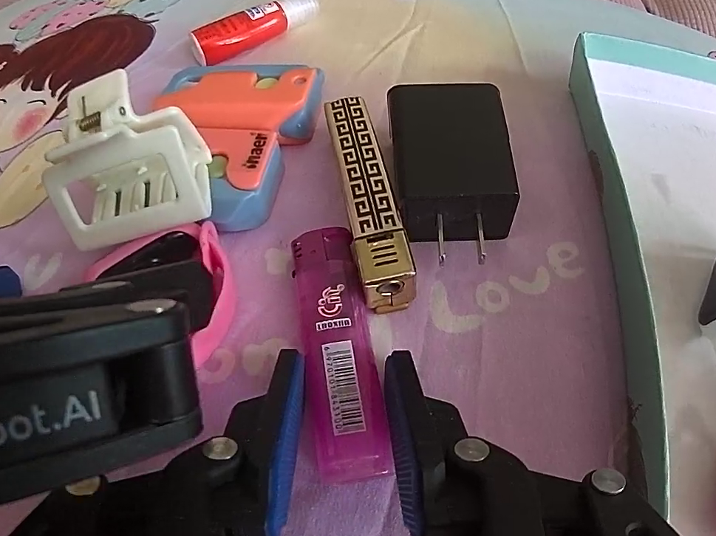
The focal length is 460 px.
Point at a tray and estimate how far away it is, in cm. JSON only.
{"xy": [702, 148], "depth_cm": 15.7}
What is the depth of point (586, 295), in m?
0.131
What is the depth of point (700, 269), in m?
0.126
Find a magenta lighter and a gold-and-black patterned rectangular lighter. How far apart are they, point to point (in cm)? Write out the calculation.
Magenta lighter: at (345, 404), depth ≈ 11.2 cm
Gold-and-black patterned rectangular lighter: at (382, 251), depth ≈ 13.1 cm
Gap across the image ≈ 4.1 cm
Depth gap = 13.1 − 11.2 = 1.9 cm
Total distance = √(gap across the image² + depth gap²) = √(4.1² + 1.9²) = 4.5 cm
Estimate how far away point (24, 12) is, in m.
0.347
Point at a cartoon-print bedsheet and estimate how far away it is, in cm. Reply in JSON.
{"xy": [513, 337], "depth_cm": 12.7}
